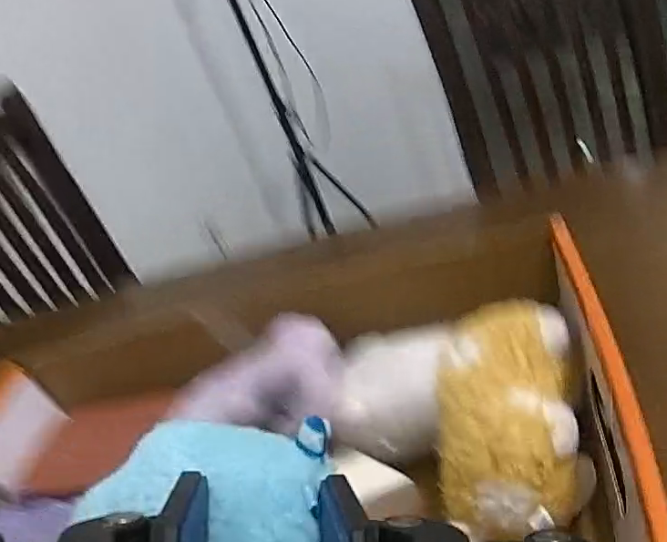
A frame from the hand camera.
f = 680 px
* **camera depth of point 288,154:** 1914 mm
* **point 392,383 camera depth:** 283 mm
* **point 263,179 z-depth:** 1978 mm
